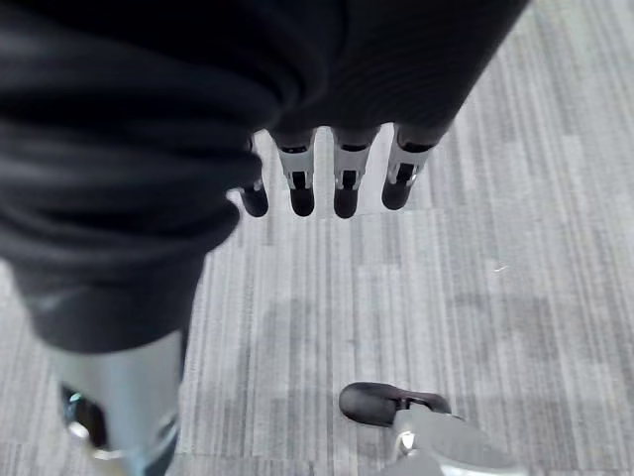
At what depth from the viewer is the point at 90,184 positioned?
63 mm

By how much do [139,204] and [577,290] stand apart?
29.21 inches

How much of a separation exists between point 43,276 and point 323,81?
0.083m

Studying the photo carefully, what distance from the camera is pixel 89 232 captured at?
0.067m

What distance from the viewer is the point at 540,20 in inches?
27.78

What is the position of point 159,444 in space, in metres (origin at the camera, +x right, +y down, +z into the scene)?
(-0.074, 0.098, 0.160)

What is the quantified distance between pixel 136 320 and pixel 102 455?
11.5 centimetres

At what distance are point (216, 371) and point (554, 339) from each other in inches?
24.77

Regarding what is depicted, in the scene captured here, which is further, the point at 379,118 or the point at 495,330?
the point at 495,330

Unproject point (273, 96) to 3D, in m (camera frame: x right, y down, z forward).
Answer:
(-0.008, -0.038, 0.077)

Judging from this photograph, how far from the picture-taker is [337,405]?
57.2 centimetres

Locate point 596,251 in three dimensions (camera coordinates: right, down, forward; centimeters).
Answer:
(54.8, -0.2, 58.7)

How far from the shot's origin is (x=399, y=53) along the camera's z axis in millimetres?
81

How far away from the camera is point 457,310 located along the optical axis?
59.3 centimetres

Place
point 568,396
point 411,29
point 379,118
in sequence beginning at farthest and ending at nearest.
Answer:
point 568,396 → point 379,118 → point 411,29

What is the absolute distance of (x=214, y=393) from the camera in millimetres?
612

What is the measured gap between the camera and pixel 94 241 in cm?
6.8

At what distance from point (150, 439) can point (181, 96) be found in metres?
0.160

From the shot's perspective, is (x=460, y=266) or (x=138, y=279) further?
(x=460, y=266)

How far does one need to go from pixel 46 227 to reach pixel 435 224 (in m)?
0.657

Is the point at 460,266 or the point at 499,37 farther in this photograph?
the point at 460,266

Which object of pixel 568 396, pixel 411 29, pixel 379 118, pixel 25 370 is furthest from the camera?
pixel 25 370

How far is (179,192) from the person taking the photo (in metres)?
0.072
